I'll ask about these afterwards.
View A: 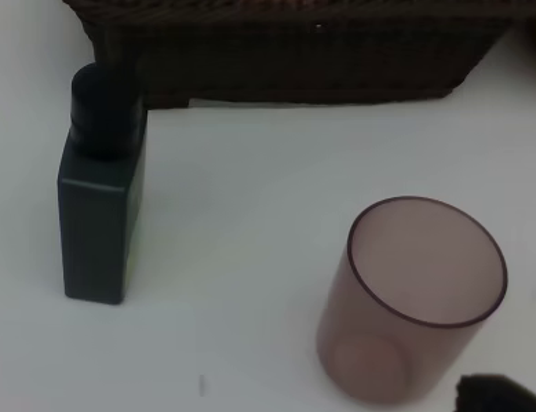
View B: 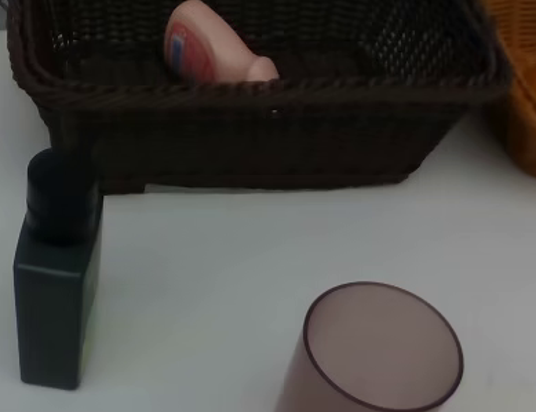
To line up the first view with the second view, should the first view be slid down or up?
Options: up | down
down
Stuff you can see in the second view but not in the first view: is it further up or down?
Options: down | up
up
